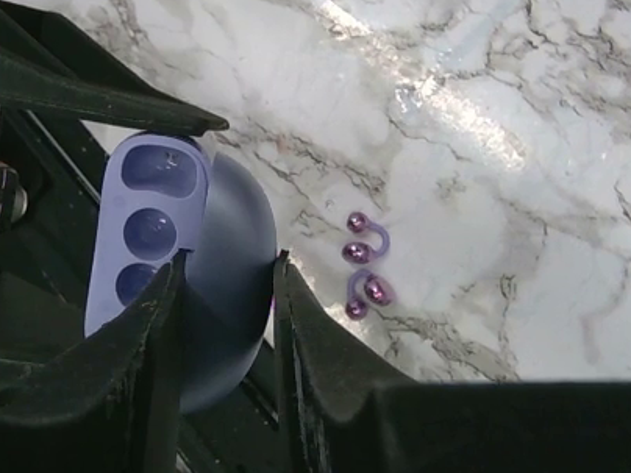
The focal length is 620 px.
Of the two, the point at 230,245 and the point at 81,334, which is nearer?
the point at 230,245

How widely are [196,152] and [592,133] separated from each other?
25.6 cm

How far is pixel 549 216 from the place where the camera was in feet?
1.100

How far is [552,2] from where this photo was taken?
338 millimetres

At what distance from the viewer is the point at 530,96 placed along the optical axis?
340 millimetres

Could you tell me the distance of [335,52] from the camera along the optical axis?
37.5 centimetres

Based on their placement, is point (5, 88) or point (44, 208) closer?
point (5, 88)

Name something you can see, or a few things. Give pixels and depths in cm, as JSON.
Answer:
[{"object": "earbuds", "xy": [355, 252], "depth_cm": 35.9}]

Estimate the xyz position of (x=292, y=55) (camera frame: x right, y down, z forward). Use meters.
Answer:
(-0.015, -0.115, 0.383)

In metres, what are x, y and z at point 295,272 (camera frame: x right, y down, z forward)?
(-0.004, 0.008, 0.135)

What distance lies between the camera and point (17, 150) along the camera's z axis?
44.6 cm

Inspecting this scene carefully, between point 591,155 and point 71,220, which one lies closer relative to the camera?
point 591,155

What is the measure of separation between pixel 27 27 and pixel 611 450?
18.3 cm

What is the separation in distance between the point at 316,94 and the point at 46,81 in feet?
0.830

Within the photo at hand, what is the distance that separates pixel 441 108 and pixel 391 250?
0.282 ft

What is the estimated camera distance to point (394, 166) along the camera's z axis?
36.0cm

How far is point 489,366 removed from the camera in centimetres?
34.1

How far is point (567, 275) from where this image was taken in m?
0.331
